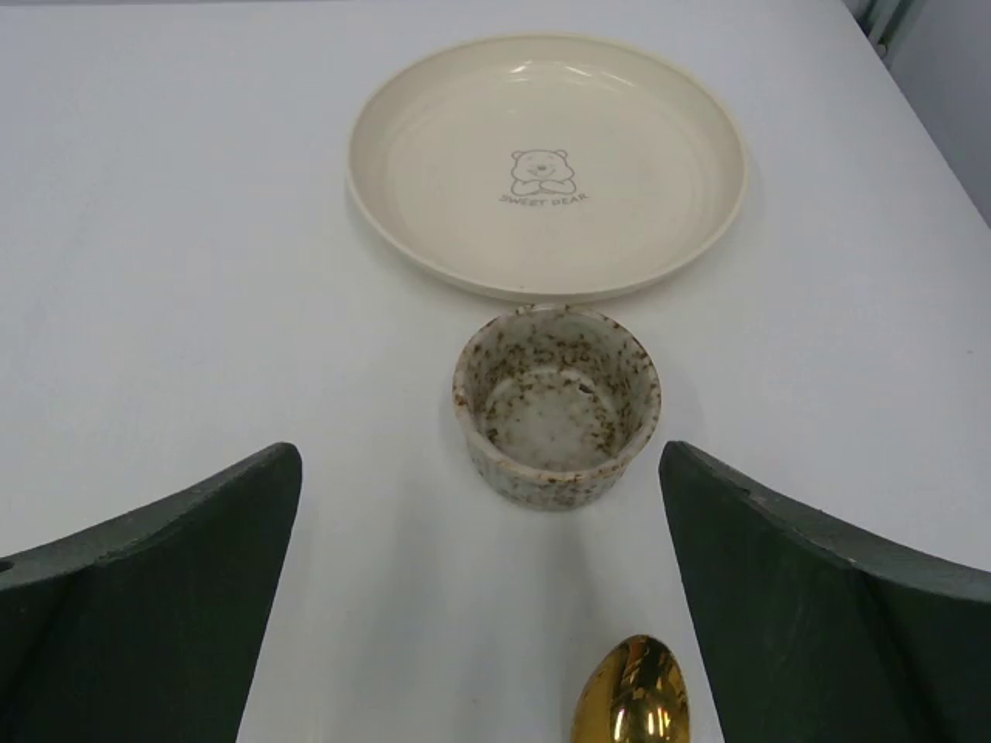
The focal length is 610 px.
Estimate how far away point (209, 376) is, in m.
0.258
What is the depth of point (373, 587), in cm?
21.2
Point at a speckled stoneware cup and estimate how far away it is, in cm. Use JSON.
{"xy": [558, 406], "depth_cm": 24.3}
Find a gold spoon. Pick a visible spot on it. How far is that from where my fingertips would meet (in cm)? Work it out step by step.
Where the fingertips would meet: pixel (480, 459), depth ≈ 14.9 cm
Gold spoon: pixel (632, 706), depth ≈ 17.0 cm
Ahead = object depth - fingertip depth = 17.0 - 14.9 = 2.1 cm
Right of the fingertips ≈ 4.2 cm
Down from the fingertips ≈ 7.3 cm
Straight-line distance = √(ahead² + right² + down²) = √(2.1² + 4.2² + 7.3²) = 8.7 cm
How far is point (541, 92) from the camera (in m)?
0.361
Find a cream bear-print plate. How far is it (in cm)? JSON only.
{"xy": [545, 163], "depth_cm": 32.9}
